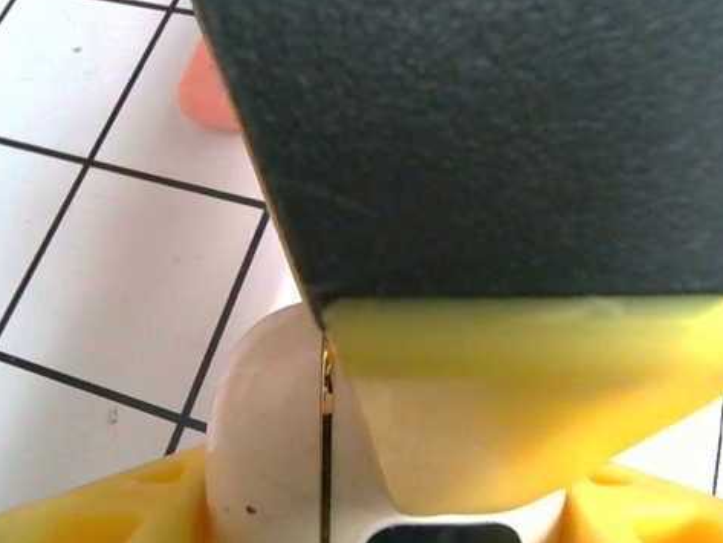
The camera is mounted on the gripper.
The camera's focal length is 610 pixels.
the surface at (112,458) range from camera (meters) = 0.247
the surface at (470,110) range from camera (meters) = 0.031
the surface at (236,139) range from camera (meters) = 0.294
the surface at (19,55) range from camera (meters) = 0.333
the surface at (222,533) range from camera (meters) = 0.070
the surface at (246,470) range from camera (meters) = 0.067
